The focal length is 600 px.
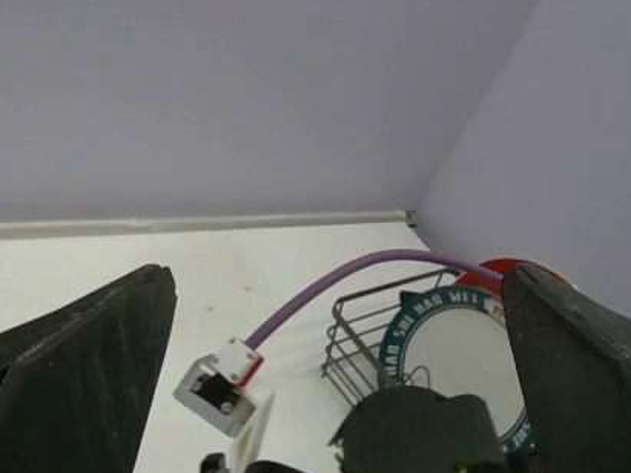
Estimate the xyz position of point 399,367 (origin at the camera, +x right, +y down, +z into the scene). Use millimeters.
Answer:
(98, 151, 696)

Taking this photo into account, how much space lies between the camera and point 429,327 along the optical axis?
0.680 meters

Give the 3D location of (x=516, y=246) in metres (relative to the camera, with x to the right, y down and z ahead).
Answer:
(0.343, 0.017, 1.001)

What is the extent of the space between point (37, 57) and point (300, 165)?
40.8cm

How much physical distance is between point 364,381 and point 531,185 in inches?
18.46

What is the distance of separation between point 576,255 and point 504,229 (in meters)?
0.137

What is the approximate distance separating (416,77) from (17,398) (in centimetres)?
89.2

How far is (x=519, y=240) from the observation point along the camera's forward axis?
3.275 feet

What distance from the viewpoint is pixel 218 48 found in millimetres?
709

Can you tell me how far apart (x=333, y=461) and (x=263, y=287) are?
0.828 feet

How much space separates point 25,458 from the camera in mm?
91

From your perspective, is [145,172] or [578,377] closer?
[578,377]

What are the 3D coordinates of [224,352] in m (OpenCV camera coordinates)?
(-0.047, 0.060, 0.320)

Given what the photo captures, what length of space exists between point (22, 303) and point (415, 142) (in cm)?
65.5

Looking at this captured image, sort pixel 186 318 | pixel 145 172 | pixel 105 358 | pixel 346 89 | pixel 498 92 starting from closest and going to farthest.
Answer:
pixel 105 358 → pixel 186 318 → pixel 145 172 → pixel 346 89 → pixel 498 92

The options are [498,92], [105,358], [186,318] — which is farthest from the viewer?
[498,92]

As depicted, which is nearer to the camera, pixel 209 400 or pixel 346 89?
pixel 209 400

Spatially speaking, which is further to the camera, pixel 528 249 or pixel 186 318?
pixel 528 249

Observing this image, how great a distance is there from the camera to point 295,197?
38.12 inches

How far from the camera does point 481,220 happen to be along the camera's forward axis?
1.056m

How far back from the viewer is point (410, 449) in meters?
0.255

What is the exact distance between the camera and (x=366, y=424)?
0.267 m

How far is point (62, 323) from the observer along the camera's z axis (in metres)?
0.107
